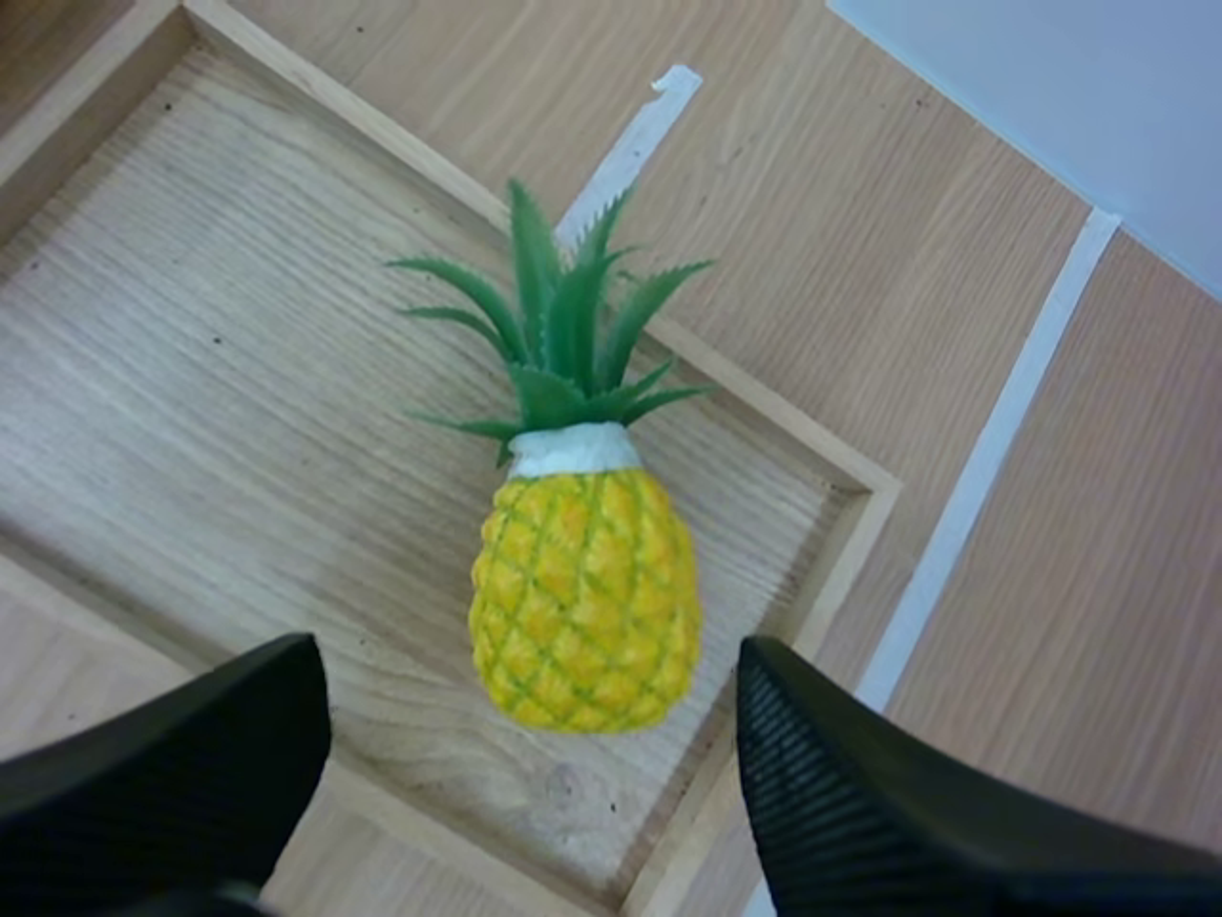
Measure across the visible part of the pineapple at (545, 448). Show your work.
Actual size ≈ 11.6 cm
Opposite edges: (540, 726), (550, 231)
Size in pixels = √((550 − 540)² + (726 − 231)²) = 495 px
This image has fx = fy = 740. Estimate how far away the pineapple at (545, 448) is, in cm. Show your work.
Depth = focal length × actual size ÷ size in pixels = 740 × 11.6 ÷ 495 = 17.3 cm
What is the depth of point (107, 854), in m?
0.068
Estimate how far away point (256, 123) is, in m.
0.218
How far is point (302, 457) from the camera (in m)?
0.210
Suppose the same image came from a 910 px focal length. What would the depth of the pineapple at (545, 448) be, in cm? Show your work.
Depth = focal length × actual size ÷ size in pixels = 910 × 11.6 ÷ 495 = 21.3 cm
